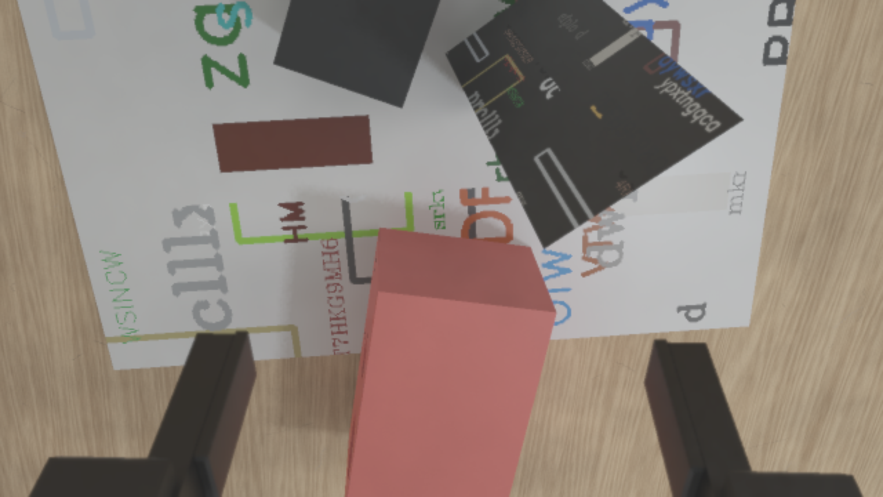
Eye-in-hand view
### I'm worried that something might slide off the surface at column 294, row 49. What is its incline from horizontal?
0 deg

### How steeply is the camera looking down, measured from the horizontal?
65 deg

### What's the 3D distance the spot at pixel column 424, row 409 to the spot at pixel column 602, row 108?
15.0 cm

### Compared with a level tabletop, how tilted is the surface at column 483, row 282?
90 deg

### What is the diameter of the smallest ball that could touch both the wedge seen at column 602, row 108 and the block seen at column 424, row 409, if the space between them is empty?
6.0 cm

